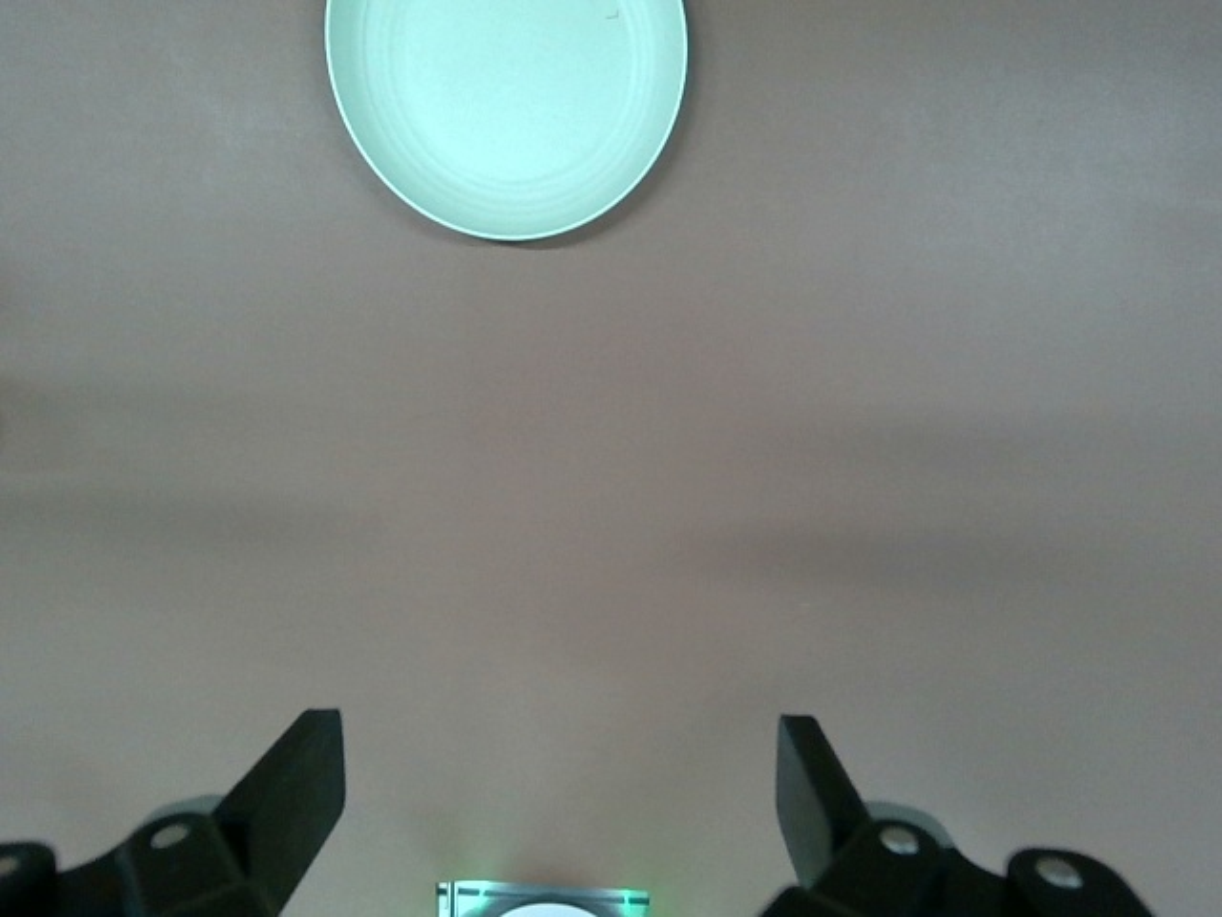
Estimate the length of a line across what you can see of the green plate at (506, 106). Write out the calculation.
Actual span ≈ 21.4 cm
Opposite edges: (344, 121), (676, 121)
Apparent span = 676 - 344 = 332 px
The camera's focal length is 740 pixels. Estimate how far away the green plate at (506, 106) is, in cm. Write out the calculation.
Depth = focal length × actual span / apparent span = 740 × 21.4 / 332 = 47.7 cm
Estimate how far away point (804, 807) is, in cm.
12.5
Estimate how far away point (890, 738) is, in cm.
61.8
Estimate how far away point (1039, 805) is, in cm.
63.6
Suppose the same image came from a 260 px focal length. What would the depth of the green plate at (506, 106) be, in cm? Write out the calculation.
Depth = focal length × actual span / apparent span = 260 × 21.4 / 332 = 16.8 cm
